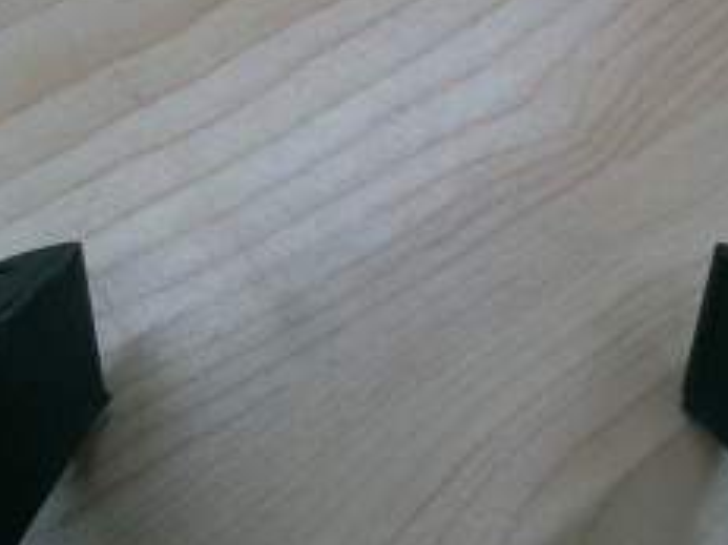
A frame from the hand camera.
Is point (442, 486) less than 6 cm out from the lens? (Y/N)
N.
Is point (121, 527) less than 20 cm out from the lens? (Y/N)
Y.
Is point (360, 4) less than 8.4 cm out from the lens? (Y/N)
N.
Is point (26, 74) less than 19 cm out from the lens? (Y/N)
Y.
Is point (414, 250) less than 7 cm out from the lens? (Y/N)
N.
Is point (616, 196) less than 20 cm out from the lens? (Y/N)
Y.
